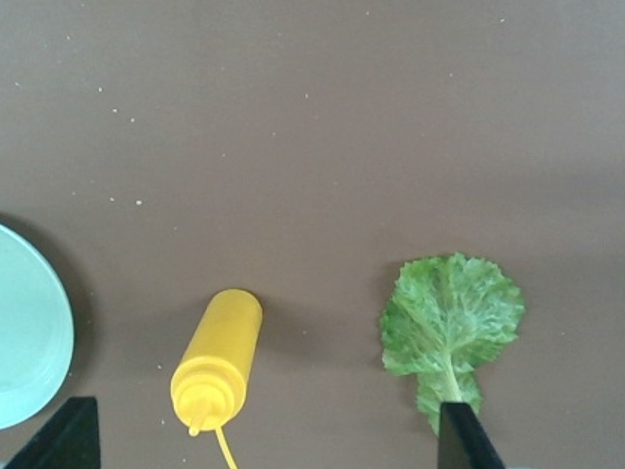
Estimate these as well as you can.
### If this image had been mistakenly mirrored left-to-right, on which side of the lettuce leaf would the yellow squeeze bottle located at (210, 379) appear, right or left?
right

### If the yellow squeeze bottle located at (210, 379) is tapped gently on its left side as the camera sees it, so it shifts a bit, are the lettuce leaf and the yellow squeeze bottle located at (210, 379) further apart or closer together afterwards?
closer together

